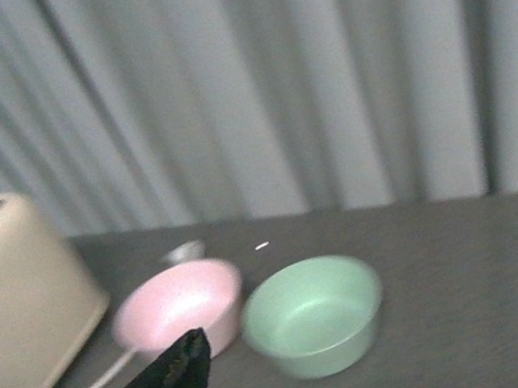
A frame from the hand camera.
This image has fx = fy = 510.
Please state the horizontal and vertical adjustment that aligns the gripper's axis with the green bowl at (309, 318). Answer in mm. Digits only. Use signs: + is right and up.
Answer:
(-30, -245)
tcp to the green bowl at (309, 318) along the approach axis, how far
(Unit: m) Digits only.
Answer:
0.293
